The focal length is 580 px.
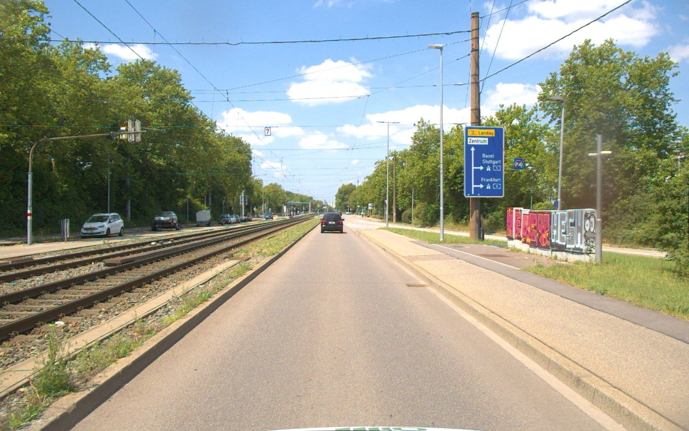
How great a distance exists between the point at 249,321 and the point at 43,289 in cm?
552

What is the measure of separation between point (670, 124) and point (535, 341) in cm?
4128

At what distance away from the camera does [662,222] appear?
14.2 m

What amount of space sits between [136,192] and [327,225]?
27.8 metres

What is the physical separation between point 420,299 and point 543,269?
12.0 ft

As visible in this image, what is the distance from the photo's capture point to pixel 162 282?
43.2 ft

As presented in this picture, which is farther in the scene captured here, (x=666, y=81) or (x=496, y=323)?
(x=666, y=81)

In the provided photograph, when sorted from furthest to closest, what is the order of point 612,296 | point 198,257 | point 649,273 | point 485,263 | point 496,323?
1. point 198,257
2. point 485,263
3. point 649,273
4. point 612,296
5. point 496,323

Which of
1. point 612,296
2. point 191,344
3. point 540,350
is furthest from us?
point 612,296

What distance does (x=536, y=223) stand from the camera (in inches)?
739

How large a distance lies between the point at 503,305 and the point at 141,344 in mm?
5251

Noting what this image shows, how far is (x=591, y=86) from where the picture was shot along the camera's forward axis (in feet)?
131

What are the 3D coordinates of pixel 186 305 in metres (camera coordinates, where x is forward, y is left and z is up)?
(8.22, 2.32, -1.27)

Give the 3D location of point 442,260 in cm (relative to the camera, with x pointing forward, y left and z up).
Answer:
(1656, -264, -133)

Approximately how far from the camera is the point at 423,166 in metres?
74.9

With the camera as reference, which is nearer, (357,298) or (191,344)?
(191,344)

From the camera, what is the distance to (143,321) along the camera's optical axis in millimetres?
7489

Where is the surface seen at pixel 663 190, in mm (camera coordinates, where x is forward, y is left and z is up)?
(13944, -7544, 490)

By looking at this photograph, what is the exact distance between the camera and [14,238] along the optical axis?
36457mm

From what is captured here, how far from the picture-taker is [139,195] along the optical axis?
6921 cm

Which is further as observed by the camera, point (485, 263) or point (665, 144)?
point (665, 144)

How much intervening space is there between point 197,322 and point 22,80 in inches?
1457

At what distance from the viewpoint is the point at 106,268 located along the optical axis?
16589mm
